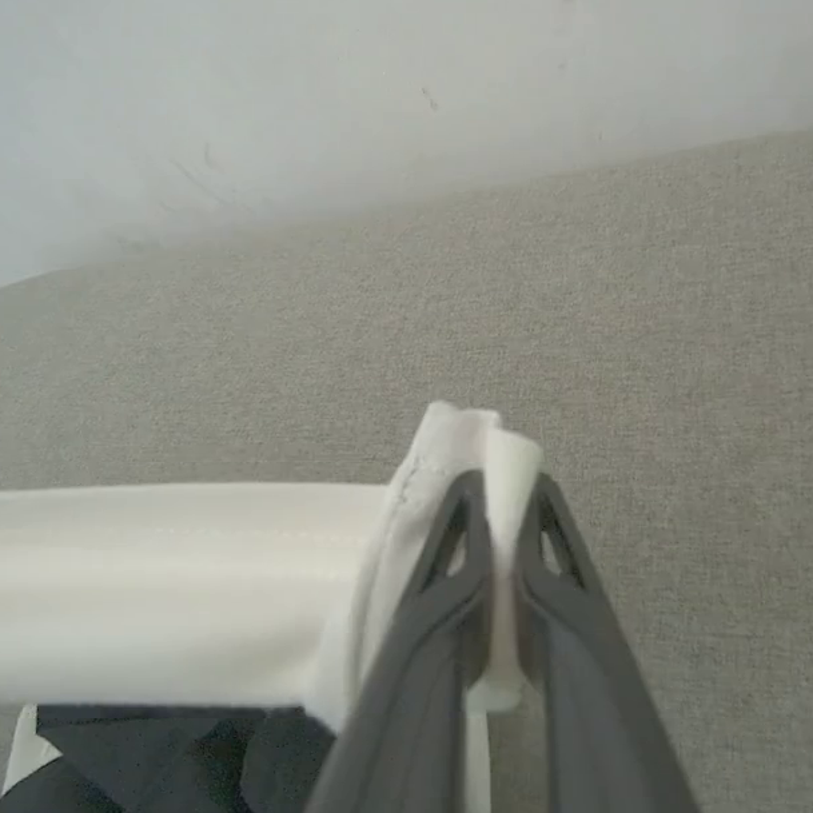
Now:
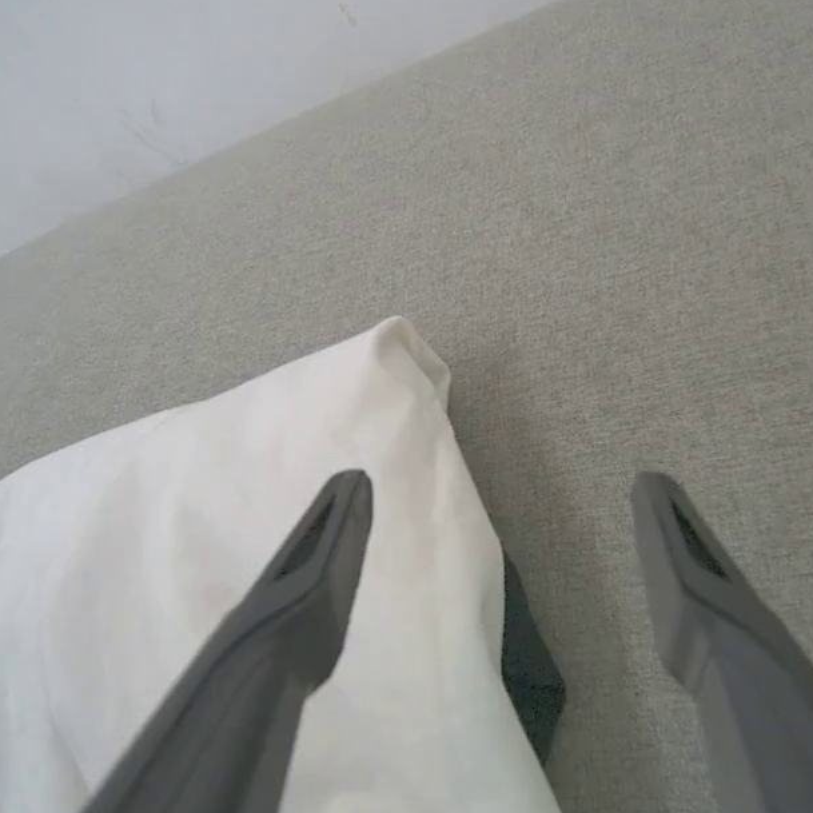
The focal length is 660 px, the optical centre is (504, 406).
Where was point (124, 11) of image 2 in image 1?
[186, 59]
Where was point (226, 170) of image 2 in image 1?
[280, 282]
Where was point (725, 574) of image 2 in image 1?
on the gripper
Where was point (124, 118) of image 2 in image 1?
[171, 156]
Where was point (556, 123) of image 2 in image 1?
[663, 368]
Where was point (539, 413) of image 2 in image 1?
hidden
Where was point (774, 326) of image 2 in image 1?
out of view
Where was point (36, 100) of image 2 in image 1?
[79, 126]
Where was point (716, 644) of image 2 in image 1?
on the gripper
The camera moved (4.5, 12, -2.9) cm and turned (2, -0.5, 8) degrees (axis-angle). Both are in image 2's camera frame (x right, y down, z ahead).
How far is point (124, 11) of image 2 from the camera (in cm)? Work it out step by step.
Same point in image 1: (186, 59)
Lens distortion: too large to triangulate
Depth by eye: about 55.6 cm
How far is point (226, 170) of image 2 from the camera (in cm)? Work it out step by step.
Same point in image 1: (280, 282)
Lens distortion: small
With the camera's turn undone = (280, 282) rotated by (-2, 0.5, -8) degrees = (274, 338)
Parallax in y = 338 - 170 = 168 px
Pixels from centre = 338 - 406 = -68 px
Depth = (focal length * move down - pixels from centre * move ahead) / parallax = (660 * 12 - (-68) * (-2.9)) / 168 = (7920 - 197.2) / 168 = 7722.8 / 168 = 46.0 cm
